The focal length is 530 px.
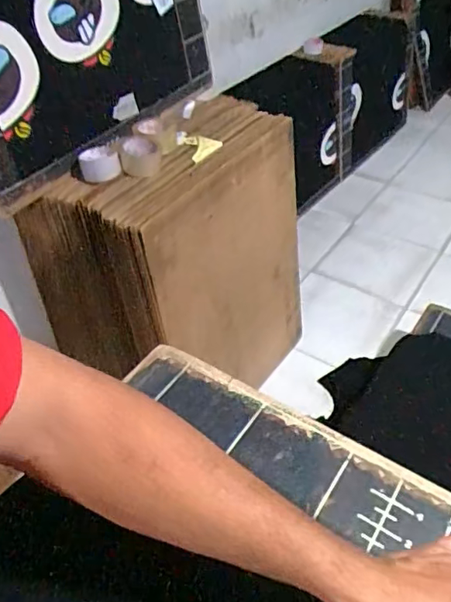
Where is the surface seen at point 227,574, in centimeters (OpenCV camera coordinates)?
(0.2, 23.9, 47.2)

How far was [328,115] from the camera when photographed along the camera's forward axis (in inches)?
93.93

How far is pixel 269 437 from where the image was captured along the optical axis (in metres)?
0.538

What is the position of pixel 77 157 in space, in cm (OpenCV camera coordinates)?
(-32.7, -31.6, 116.4)

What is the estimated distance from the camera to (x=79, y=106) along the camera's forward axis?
3.992 ft

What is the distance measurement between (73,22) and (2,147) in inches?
11.88

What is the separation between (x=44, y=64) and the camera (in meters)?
1.133

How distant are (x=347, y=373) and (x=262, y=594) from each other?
1309 millimetres

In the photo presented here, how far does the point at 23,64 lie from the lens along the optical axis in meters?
1.028

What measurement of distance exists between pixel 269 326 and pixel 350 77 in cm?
140.4

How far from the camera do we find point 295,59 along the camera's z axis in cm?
220.3

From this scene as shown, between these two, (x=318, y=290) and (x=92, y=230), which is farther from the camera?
(x=318, y=290)

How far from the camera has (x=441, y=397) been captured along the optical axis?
1.600 meters

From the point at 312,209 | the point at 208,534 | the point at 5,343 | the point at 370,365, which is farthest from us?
the point at 312,209

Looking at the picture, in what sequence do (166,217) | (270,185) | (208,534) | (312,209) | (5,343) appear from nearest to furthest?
1. (5,343)
2. (208,534)
3. (166,217)
4. (270,185)
5. (312,209)

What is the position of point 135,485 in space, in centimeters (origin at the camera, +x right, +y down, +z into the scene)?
(-5.7, 11.7, 34.3)

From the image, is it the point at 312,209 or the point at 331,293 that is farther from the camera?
the point at 312,209

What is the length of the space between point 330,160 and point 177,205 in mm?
1603

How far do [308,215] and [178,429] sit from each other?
216.5 cm

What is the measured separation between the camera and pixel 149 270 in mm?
1112

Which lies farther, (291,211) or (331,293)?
(331,293)

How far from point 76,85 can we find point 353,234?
56.94 inches

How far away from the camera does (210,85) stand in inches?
57.99
